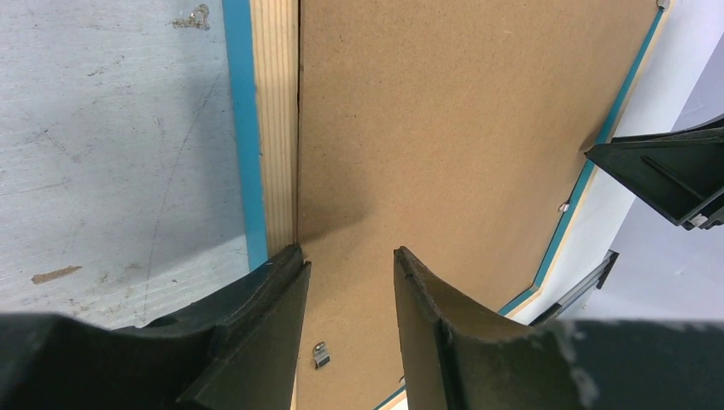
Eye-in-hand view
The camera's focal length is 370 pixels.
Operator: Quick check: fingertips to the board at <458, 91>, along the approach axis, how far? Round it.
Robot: 0.07 meters.
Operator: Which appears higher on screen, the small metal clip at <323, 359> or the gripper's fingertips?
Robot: The gripper's fingertips.
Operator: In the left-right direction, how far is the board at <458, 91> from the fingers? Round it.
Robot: 0.05 meters to the right.
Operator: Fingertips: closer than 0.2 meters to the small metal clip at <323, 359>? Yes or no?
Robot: Yes.
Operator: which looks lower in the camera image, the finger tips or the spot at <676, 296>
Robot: The spot at <676, 296>.
